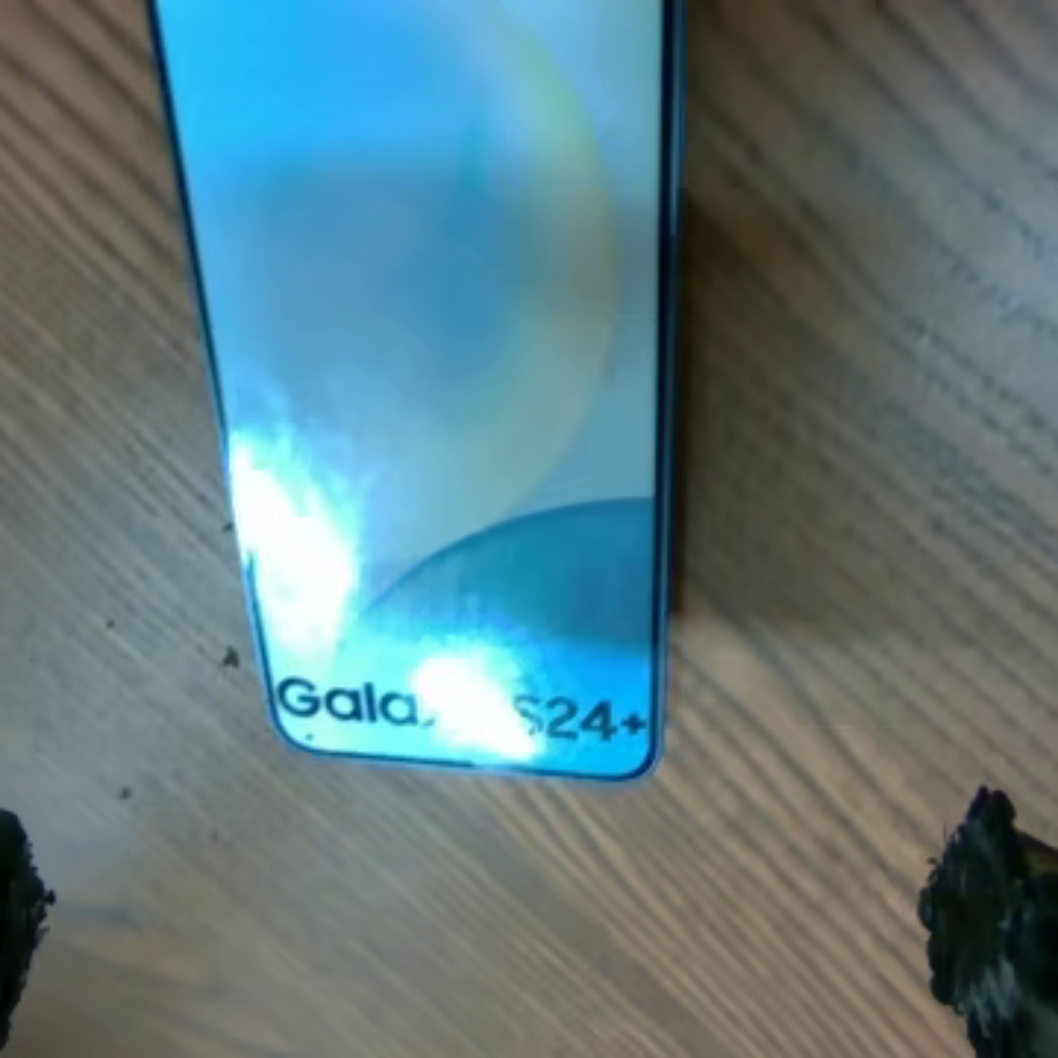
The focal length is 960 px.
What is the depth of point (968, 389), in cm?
14.4
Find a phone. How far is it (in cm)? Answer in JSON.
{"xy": [430, 142], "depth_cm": 13.5}
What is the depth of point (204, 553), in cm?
18.3
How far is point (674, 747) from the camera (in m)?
0.181
